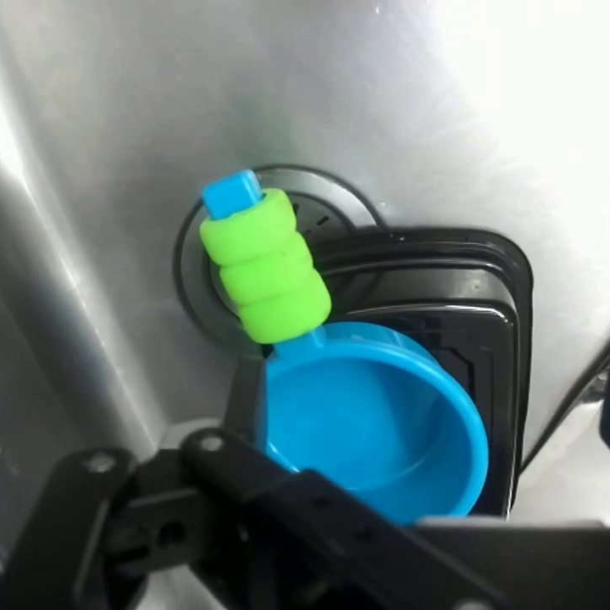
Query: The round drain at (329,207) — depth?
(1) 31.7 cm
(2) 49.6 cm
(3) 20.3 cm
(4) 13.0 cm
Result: 1
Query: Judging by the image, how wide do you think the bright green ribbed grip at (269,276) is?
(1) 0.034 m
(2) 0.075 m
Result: 1
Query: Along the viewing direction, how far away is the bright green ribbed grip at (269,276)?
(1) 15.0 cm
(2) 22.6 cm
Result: 2
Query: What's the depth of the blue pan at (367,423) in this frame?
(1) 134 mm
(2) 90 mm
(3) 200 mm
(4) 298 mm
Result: 4
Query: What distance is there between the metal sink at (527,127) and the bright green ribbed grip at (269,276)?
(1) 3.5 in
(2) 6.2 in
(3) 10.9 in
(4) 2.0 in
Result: 2
